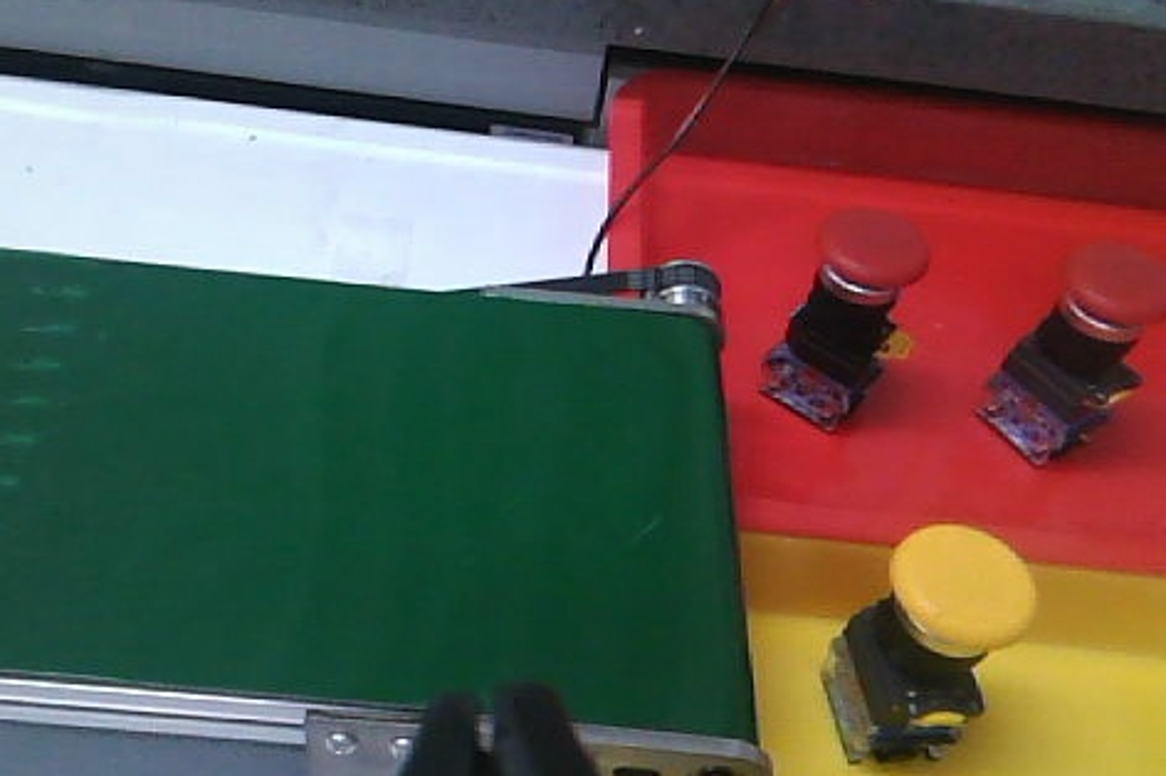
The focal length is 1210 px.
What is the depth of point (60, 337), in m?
0.359
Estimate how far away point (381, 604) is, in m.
0.312
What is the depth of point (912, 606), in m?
0.317
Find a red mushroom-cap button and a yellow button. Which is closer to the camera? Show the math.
Red mushroom-cap button: pixel (875, 248), depth ~ 40.7 cm
Yellow button: pixel (964, 591), depth ~ 31.9 cm
Depths: 31.9 < 40.7
Answer: yellow button
